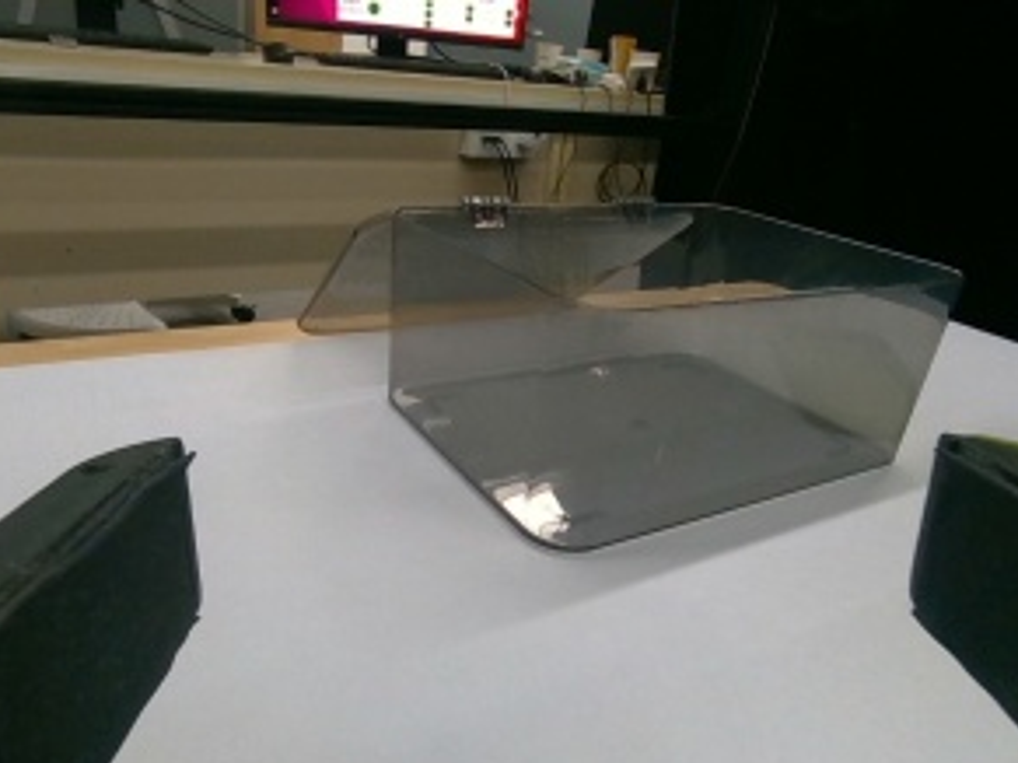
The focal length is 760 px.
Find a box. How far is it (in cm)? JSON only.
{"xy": [659, 369], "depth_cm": 26.8}
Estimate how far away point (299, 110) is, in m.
1.087
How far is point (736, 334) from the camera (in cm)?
27.9
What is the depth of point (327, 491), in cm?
31.8
